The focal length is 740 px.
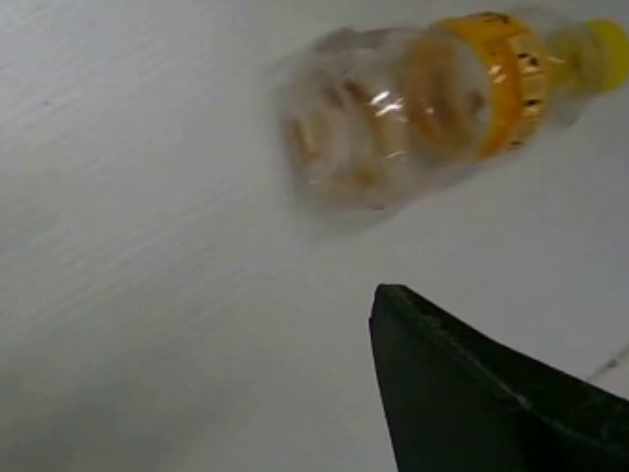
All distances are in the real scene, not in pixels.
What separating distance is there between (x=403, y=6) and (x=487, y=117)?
2.73 inches

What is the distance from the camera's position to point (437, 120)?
0.290m

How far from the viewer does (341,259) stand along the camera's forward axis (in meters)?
0.315

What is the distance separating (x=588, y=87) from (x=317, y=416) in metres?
0.173

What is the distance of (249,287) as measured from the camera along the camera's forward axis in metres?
0.297

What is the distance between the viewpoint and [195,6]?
0.280m

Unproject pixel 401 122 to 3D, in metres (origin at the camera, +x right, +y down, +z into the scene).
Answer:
(0.032, -0.043, 0.289)

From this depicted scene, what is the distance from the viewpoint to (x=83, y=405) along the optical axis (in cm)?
27.0

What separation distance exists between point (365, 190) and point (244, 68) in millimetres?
69

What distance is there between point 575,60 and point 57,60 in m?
0.197

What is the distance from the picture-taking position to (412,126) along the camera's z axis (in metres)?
0.290

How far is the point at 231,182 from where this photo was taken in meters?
0.291

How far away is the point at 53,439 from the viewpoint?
10.47 inches

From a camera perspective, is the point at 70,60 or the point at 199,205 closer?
the point at 70,60

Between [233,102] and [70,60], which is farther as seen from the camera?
[233,102]

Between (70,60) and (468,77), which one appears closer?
(70,60)

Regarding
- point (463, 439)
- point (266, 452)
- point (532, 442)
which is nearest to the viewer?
point (532, 442)

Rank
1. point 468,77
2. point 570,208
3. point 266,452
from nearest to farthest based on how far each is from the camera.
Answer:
1. point 468,77
2. point 266,452
3. point 570,208

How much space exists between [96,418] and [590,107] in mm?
266

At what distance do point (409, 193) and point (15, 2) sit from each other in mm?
178

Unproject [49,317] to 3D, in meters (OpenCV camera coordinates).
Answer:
(-0.098, 0.030, 0.262)

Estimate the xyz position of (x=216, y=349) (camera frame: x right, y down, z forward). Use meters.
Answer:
(-0.040, 0.045, 0.292)

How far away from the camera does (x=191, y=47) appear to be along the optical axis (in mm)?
280
